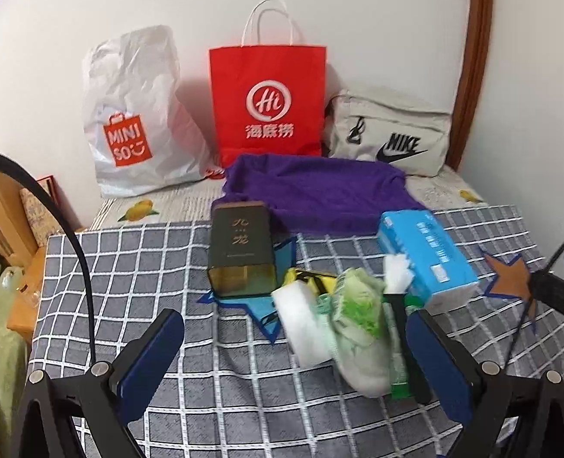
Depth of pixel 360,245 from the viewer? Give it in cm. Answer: 40cm.
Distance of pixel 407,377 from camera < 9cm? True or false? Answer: False.
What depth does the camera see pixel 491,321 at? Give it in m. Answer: 0.26m.
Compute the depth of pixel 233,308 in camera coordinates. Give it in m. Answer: 0.31m.
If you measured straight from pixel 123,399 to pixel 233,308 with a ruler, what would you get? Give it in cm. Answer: 26cm.
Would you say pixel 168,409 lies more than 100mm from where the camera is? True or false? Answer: True.
